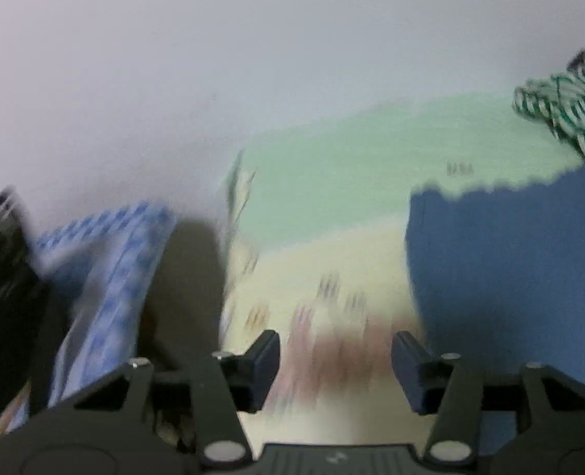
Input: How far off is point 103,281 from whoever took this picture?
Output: 39.2 cm
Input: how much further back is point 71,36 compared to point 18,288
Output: 10.7 cm
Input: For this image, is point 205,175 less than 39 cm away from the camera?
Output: No
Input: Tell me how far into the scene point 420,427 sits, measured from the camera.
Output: 20.0 cm
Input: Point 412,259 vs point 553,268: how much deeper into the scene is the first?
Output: 5.6 cm
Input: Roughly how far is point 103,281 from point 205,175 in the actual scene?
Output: 23.5 cm
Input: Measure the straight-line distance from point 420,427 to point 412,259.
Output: 13.4 cm
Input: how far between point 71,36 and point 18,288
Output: 32.8 cm
